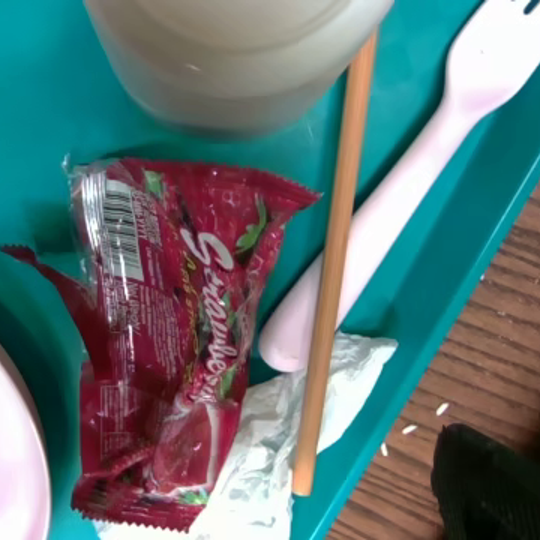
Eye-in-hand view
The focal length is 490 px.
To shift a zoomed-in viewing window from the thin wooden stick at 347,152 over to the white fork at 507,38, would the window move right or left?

right

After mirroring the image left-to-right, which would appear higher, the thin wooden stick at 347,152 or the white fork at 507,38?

the white fork

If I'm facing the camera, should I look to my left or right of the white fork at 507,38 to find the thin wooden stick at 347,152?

right

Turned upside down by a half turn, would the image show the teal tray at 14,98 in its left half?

no

